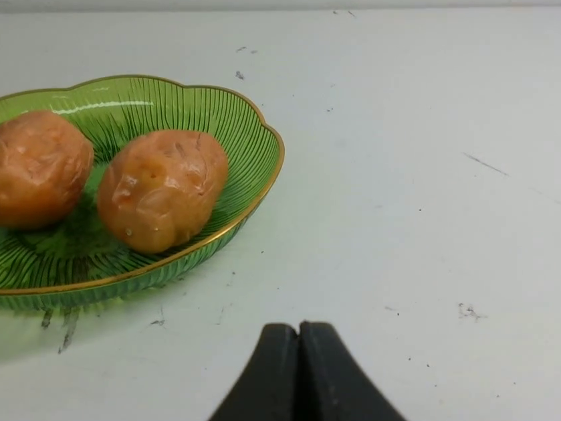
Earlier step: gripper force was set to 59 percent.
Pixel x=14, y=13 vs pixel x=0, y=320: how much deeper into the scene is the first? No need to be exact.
By about 0.42 m.
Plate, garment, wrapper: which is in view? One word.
Plate
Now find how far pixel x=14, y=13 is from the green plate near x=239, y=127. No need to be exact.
0.46 m or so.
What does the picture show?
A green dish with a gold rim holds two lumpy orange-brown objects on a scuffed white table, with a dark gripper at the bottom edge.
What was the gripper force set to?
The gripper force was set to 59 percent.
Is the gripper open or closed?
It looks closed
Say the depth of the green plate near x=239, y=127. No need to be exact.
It's roughly 0.44 m from the lens.
